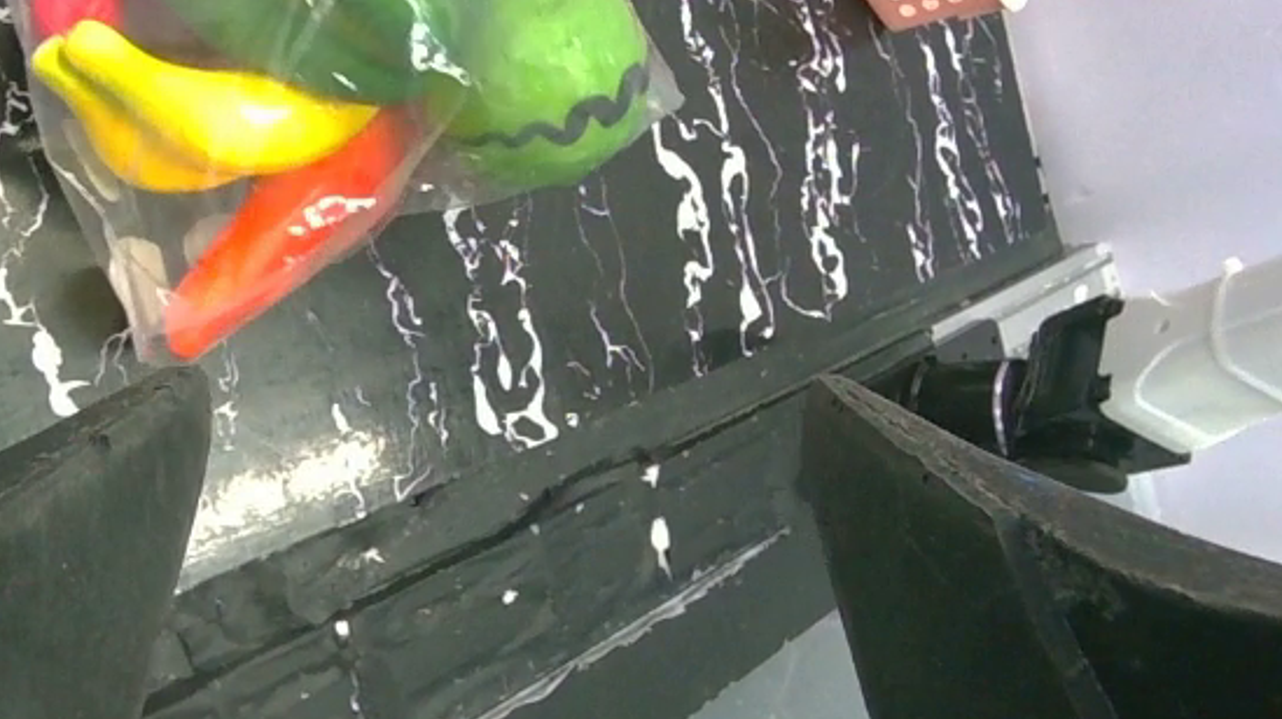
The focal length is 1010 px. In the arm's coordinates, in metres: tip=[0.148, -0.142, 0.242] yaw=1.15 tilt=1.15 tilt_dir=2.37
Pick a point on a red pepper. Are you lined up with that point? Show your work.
Red pepper: pixel (318, 208)
Spot straight below the gripper: (84, 416)
Offset right in the image ≈ 0.039 m
Offset up in the image ≈ 0.059 m
Image right, in the arm's axes = (cos(yaw), sin(yaw)) = (cos(1.15), sin(1.15)) = (0.408, 0.913)
Image up, in the arm's axes = (-sin(yaw), cos(yaw)) = (-0.913, 0.408)
Move = offset right · image right + offset up · image up = 0.039 · (0.408, 0.913) + 0.059 · (-0.913, 0.408) = (-0.038, 0.060) m
New position = tip + move = (0.148, -0.142) + (-0.038, 0.060) = (0.110, -0.082) m
Distance to move = √((-0.038)² + 0.060²) = 0.071 m
Lined up (within 0.02 m)? 0.071 ≥ 0.02, so no
